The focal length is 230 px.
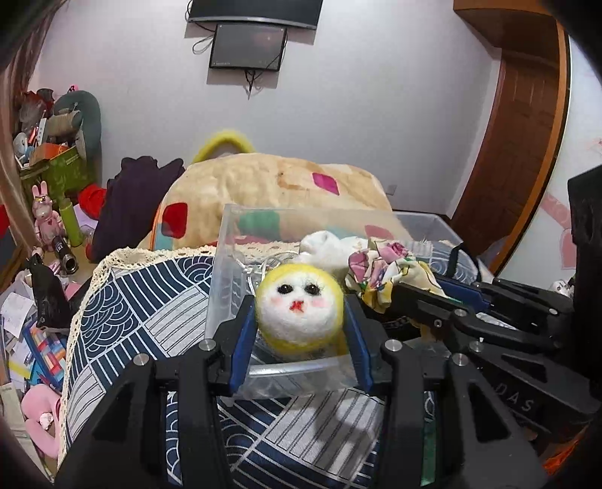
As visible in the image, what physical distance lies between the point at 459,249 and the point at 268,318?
8.16 inches

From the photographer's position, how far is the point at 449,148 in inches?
62.74

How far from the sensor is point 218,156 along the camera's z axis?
1282 mm

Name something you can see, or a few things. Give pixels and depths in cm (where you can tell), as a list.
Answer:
- clear plastic bin (241, 222)
- floral cloth (380, 263): 13.5 cm
- round yellow-and-white felt face toy (299, 307): 9.8 cm
- wooden door (527, 132)

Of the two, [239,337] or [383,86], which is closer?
[239,337]

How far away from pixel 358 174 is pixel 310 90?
0.778 m

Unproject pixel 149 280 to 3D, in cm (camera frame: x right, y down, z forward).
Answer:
(-16.5, 4.1, 21.1)

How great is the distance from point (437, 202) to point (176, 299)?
2.327 meters

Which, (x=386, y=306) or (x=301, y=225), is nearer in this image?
(x=386, y=306)

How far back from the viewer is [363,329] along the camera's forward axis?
8.6cm

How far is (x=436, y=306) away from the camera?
0.340 feet

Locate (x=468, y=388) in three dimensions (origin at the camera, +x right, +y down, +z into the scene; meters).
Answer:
(0.054, 0.047, 0.049)

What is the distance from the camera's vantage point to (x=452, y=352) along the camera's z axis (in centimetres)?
7.7

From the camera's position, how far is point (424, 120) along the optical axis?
1406 millimetres

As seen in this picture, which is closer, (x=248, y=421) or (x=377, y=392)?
(x=377, y=392)

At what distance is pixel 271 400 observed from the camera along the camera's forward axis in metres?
0.142

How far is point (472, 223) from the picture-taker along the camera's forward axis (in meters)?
1.736

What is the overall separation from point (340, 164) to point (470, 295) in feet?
2.619
